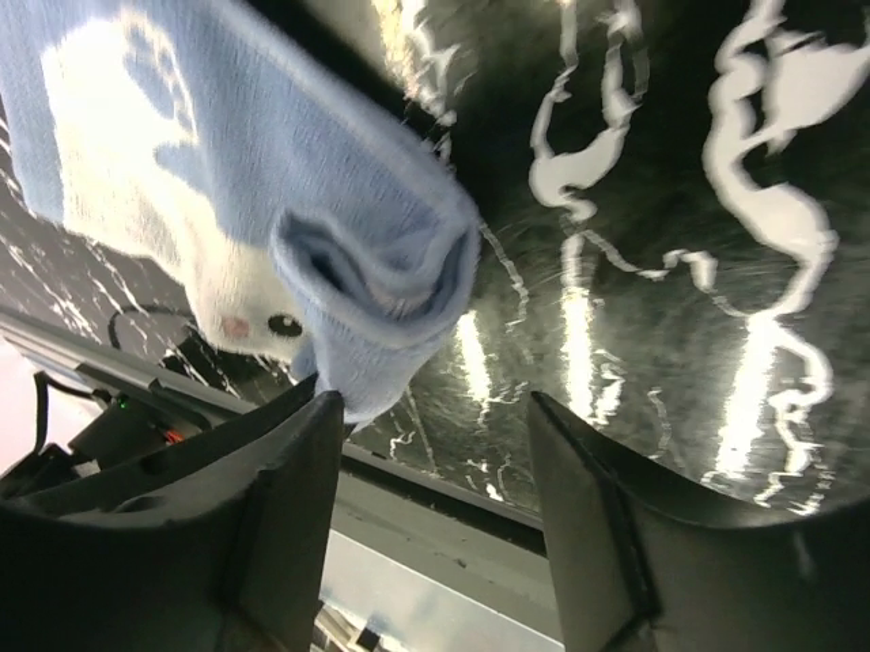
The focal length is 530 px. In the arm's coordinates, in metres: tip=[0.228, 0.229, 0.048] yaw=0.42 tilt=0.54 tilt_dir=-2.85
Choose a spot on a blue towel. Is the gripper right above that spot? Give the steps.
Blue towel: pixel (182, 136)
Going straight down, the gripper lands at: (497, 314)
Offset right in the image: about -0.098 m
Offset up in the image: about 0.047 m
Image right, in the arm's axes = (cos(yaw), sin(yaw)) = (cos(0.42), sin(0.42)) = (0.913, 0.408)
Image up, in the arm's axes = (-sin(yaw), cos(yaw)) = (-0.408, 0.913)
Move = offset right * image right + offset up * image up = -0.098 * (0.913, 0.408) + 0.047 * (-0.408, 0.913) = (-0.109, 0.003) m
New position = tip + move = (0.228, 0.229) + (-0.109, 0.003) = (0.119, 0.232) m
Distance to move = sqrt((-0.109)^2 + 0.003^2) = 0.109 m
Lined up (within 0.02 m)? 0.109 >= 0.02, so no
